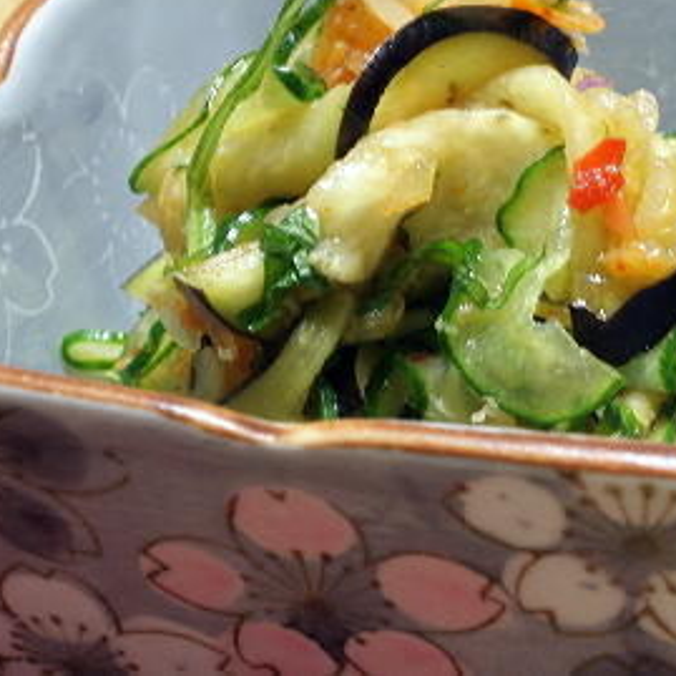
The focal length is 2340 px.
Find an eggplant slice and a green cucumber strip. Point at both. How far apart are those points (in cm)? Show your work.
Eggplant slice: at (438, 33), depth ≈ 22.0 cm
Green cucumber strip: at (257, 71), depth ≈ 22.6 cm
Offset in the image plane ≈ 1.8 cm
Depth offset = 22.6 − 22.0 = 0.6 cm
Distance = √(offset in the image plane² + depth offset²) = √(1.8² + 0.6²) = 1.9 cm
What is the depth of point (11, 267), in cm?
24.4
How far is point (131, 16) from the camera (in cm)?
26.2
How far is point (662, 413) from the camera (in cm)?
21.3
